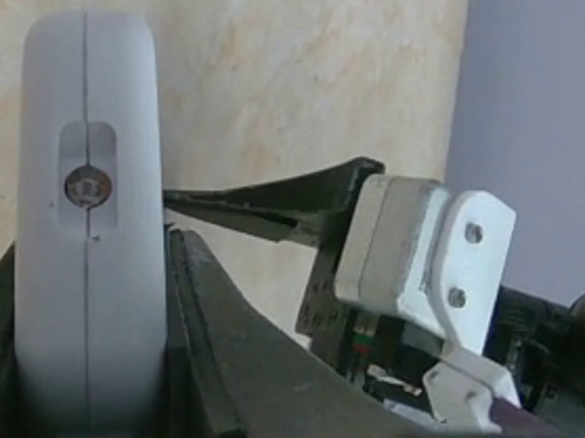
Quick one: depth of the surface at column 355, row 3, in mm? 591
Let me know how far beyond the remote at column 91, row 154 the surface at column 265, row 298 sits along the viewing direction. (in mm) 463
For my depth test, please say which of the surface at column 441, row 32 and the surface at column 510, row 181 is the farther object. surface at column 510, row 181
In this picture, how far from the camera is the surface at column 575, row 99, in mm? 866
